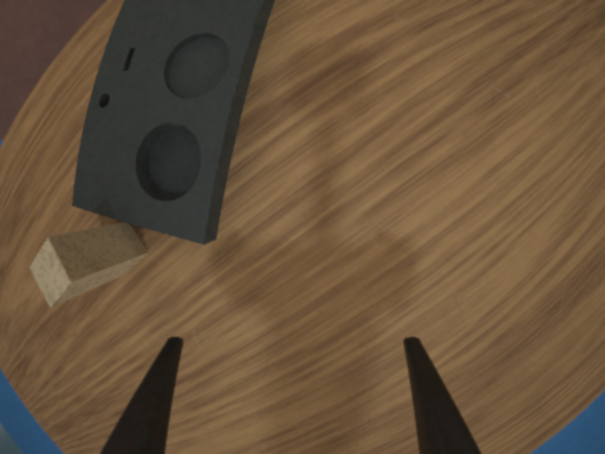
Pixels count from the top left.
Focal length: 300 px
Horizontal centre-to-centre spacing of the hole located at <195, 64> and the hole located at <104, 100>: 0.082 meters
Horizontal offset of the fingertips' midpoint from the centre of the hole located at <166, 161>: 0.124 meters
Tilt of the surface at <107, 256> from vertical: 0°
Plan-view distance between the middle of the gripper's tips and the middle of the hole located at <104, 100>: 0.207 meters
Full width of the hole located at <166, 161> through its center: 0.053 meters
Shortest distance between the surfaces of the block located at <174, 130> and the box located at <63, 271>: 0.004 meters
